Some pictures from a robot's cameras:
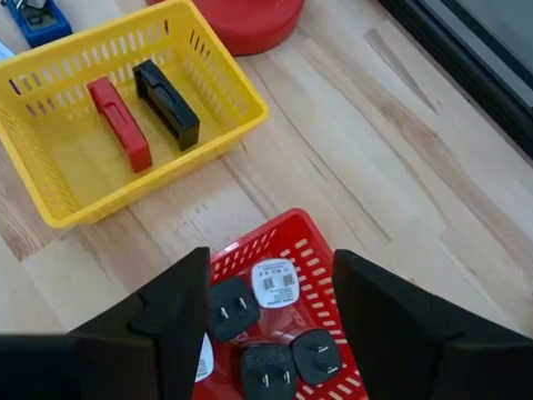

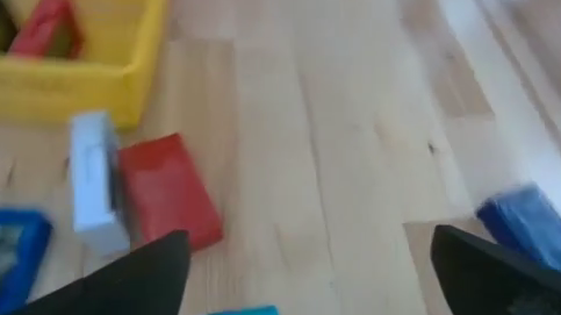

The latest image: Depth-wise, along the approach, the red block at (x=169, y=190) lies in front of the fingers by 74 mm.
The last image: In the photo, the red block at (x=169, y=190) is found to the left of the gripper.
